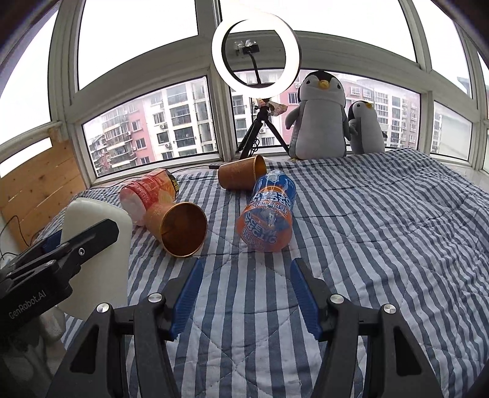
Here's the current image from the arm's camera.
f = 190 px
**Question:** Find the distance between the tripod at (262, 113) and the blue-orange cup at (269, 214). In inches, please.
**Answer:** ~14.6 in

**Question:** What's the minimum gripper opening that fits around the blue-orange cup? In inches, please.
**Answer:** About 2.2 in, judging by the image.

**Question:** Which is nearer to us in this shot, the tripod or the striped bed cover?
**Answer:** The striped bed cover is closest.

